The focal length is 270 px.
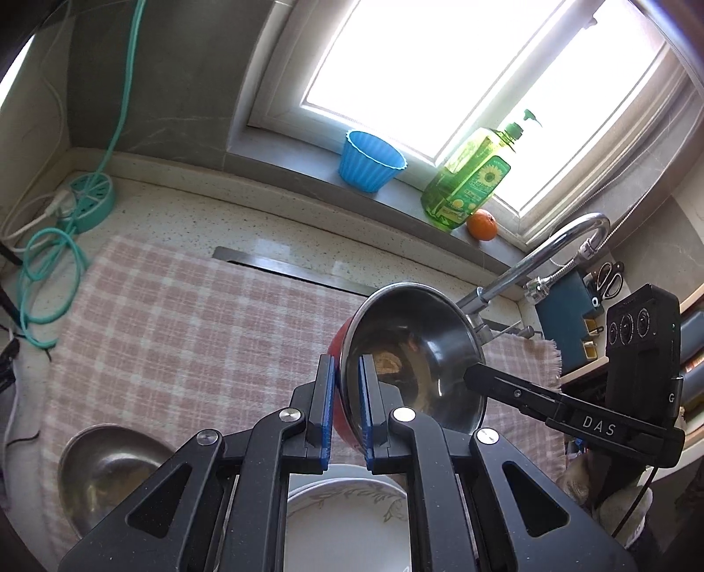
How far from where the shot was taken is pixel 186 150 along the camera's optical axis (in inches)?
12.75

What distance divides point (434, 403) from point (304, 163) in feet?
1.30

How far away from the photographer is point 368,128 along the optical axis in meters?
0.45

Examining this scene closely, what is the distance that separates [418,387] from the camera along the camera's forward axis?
176mm

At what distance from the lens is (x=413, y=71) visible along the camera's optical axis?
351 millimetres

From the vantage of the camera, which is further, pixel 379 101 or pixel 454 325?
pixel 379 101

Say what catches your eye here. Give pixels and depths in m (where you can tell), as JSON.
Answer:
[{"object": "bowl", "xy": [418, 352], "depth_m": 0.181}, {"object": "teal power strip", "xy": [89, 200]}, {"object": "pink checked cloth", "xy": [175, 330], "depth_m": 0.243}]

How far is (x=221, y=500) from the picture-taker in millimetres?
54

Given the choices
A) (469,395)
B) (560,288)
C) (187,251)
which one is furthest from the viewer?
(560,288)

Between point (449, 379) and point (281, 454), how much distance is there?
14.2cm

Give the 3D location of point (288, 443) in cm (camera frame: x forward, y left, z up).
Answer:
(7.1, 1.8, -4.5)

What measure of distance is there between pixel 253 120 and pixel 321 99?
130 millimetres

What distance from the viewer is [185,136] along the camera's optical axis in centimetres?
30.4

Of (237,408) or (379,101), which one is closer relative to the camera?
(237,408)

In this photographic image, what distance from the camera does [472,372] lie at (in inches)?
6.29

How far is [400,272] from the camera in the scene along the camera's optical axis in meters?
0.50

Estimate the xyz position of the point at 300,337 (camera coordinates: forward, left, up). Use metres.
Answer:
(0.308, 0.055, -0.053)

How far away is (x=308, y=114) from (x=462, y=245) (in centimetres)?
39.4
